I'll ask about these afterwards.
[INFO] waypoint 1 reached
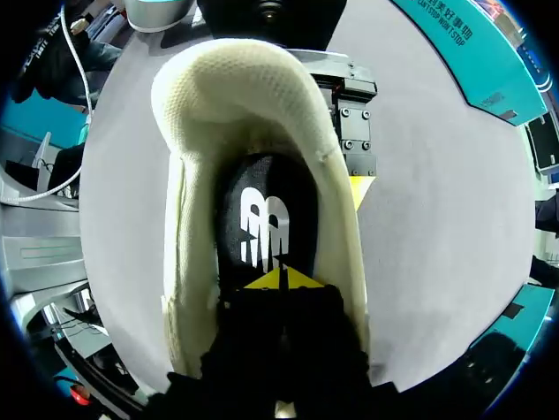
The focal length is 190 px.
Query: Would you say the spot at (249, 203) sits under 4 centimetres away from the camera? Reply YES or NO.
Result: NO
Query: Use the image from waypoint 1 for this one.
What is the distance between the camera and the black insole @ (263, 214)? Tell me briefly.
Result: It's about 10 centimetres away.
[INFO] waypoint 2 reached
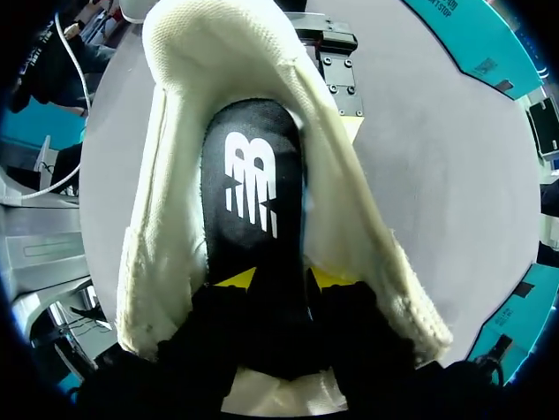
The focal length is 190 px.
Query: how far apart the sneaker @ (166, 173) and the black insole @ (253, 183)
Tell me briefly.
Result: Close to 5 centimetres.
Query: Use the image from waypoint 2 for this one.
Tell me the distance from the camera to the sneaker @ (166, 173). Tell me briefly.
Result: It's 7 centimetres away.
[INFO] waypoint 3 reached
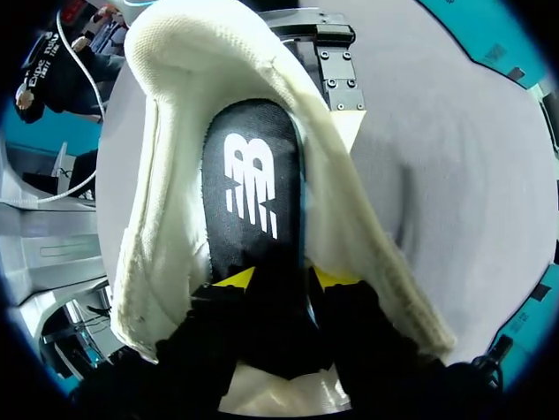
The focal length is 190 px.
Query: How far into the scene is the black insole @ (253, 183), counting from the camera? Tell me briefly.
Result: About 11 centimetres from the camera.
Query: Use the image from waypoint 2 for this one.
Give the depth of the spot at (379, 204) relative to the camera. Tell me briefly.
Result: Estimated at 13 centimetres.
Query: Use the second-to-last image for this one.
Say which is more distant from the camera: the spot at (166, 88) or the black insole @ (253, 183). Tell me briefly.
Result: My answer is the black insole @ (253, 183).
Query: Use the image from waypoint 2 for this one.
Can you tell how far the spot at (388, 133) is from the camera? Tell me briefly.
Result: The spot at (388, 133) sits about 13 centimetres away.
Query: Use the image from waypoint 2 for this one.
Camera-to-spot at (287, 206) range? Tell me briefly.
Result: About 11 centimetres from the camera.
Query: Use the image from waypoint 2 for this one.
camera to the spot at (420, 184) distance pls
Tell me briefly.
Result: 13 centimetres or so.
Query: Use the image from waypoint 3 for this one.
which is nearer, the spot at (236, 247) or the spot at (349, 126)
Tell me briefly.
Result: the spot at (349, 126)
